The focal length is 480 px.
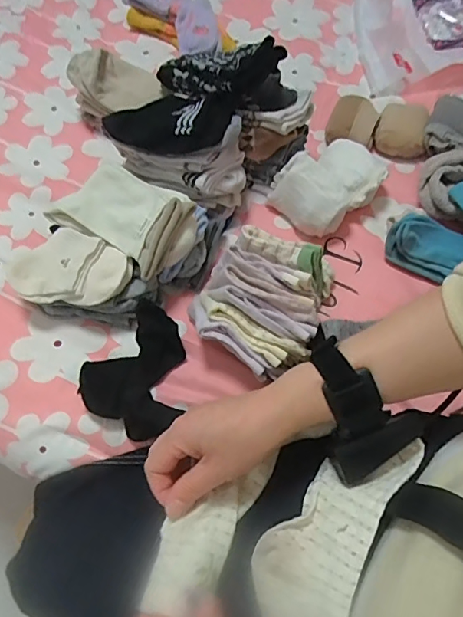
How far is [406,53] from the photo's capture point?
0.694m

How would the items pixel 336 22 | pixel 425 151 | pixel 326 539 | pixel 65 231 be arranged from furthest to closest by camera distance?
pixel 336 22, pixel 425 151, pixel 65 231, pixel 326 539

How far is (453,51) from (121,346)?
24.15 inches

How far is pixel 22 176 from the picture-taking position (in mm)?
614

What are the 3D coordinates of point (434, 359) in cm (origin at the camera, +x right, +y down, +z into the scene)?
(13.6, 3.5, 32.3)

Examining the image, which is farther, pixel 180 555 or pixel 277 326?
pixel 277 326

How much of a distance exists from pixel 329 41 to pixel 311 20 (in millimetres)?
45

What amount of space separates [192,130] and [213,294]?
0.174 m

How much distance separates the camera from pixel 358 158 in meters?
0.588

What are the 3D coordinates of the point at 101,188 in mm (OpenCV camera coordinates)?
(-144, -134, 536)

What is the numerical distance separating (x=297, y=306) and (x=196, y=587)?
0.260 metres

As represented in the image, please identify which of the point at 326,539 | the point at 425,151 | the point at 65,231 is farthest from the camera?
the point at 425,151

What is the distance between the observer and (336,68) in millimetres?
724

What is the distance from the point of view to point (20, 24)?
28.44 inches

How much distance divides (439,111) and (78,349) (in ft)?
1.755

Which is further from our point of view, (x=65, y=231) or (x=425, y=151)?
(x=425, y=151)

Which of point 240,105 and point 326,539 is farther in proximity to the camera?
point 240,105

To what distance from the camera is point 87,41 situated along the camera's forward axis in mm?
721

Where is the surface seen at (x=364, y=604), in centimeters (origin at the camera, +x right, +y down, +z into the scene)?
(8.5, 19.0, 30.6)

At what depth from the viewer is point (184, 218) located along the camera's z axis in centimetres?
50.2

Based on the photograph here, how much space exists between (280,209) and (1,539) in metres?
0.783

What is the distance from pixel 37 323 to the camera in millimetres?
541

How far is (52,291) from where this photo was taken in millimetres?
511
